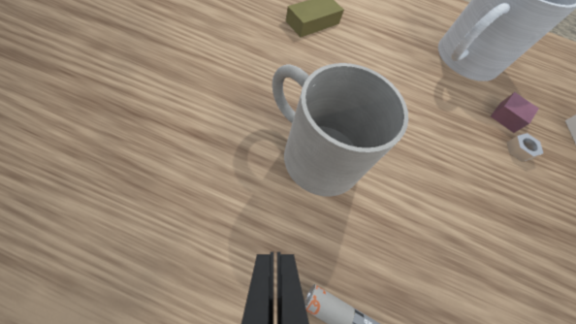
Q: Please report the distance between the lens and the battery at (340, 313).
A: Looks like 18.4 centimetres.
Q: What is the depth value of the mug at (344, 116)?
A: About 24.9 centimetres.
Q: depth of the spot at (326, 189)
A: Maybe 22.6 centimetres.
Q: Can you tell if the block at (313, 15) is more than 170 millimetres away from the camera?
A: Yes.
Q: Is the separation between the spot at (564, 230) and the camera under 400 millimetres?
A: Yes.
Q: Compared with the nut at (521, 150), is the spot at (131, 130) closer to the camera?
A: Yes.
